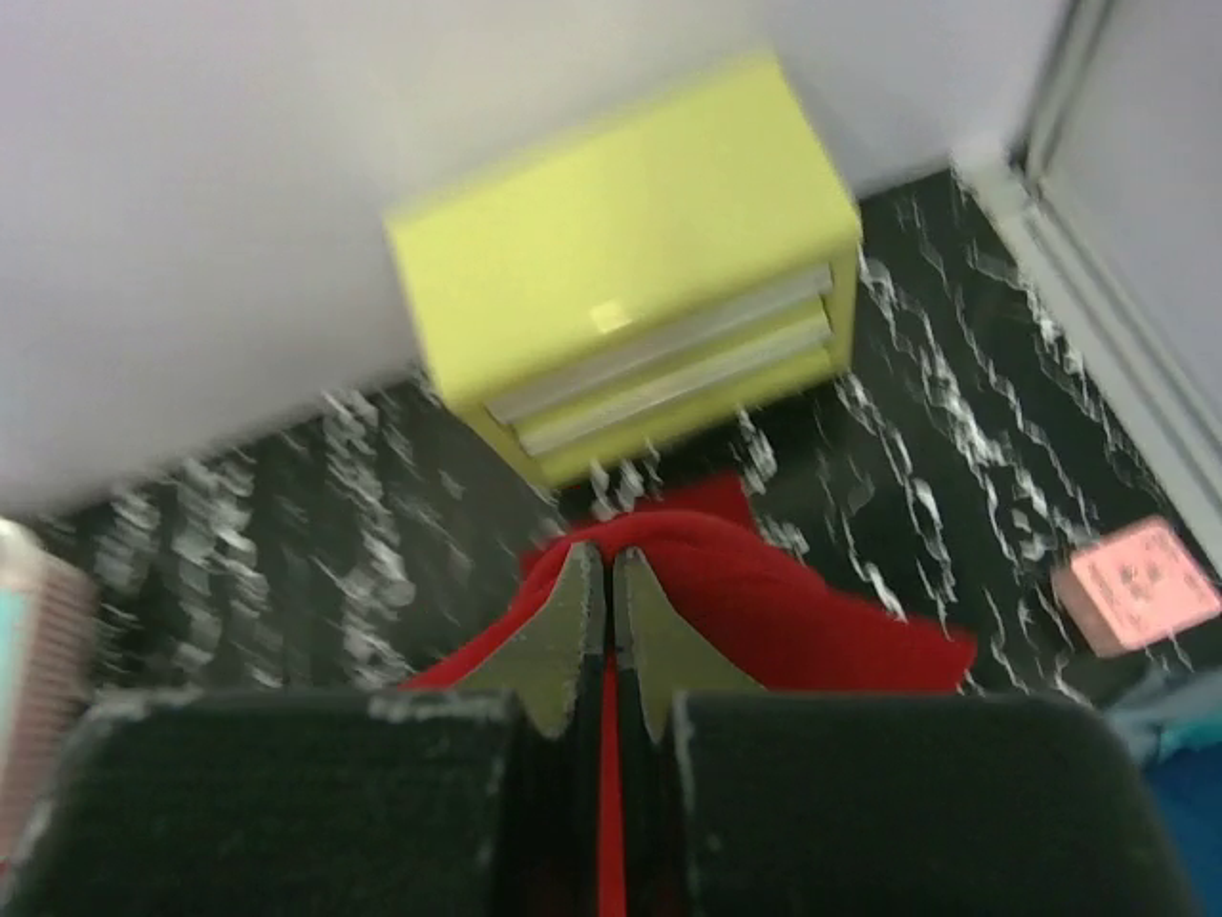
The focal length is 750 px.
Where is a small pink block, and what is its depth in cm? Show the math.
Location: (1146, 583)
Opposite edges: (1109, 535), (1159, 640)
Apparent span = sqrt((1159 - 1109)^2 + (640 - 535)^2) = 116 px
Physical span ≈ 6.6 cm
Depth = focal length * physical span / apparent span = 750 * 6.6 / 116 = 42.7 cm
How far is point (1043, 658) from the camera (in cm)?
49.9
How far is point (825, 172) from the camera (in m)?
0.451
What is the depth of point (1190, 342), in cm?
55.6
